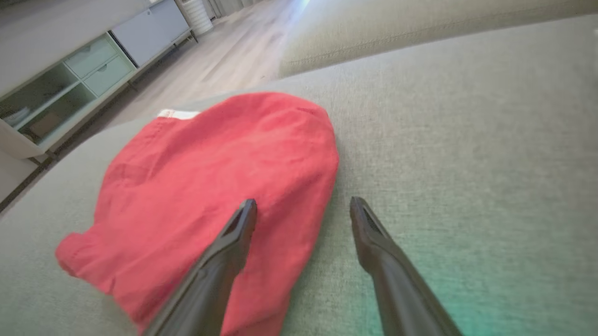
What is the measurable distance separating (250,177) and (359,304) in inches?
3.14

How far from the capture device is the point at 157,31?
2.085 m

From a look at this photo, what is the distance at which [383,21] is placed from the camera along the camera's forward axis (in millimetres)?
384

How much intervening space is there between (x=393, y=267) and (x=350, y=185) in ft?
0.242

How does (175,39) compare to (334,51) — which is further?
(175,39)

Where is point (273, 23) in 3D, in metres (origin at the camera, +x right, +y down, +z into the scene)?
(-0.230, -1.442, 2.007)

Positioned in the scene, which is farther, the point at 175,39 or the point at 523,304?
the point at 175,39

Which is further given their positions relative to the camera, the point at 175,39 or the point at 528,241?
the point at 175,39

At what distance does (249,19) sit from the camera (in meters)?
2.480

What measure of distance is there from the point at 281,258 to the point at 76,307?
0.168 meters

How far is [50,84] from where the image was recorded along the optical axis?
4.723 ft

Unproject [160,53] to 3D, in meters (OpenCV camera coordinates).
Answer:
(-1.311, -1.247, 2.115)

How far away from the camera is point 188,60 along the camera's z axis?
216.3 centimetres

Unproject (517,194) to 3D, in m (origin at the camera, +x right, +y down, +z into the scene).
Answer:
(0.104, 0.004, 0.106)

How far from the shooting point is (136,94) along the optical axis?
1.995 metres

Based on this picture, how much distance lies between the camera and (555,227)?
0.093m

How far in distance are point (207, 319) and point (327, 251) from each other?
0.232 feet

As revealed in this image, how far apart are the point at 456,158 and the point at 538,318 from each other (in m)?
0.081

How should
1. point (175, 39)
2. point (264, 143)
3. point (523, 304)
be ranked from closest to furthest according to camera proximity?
point (523, 304) < point (264, 143) < point (175, 39)

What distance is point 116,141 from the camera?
0.360 metres

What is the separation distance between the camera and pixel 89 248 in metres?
0.130

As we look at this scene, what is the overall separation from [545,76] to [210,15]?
4.106 m

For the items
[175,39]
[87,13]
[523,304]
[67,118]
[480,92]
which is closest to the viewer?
[523,304]
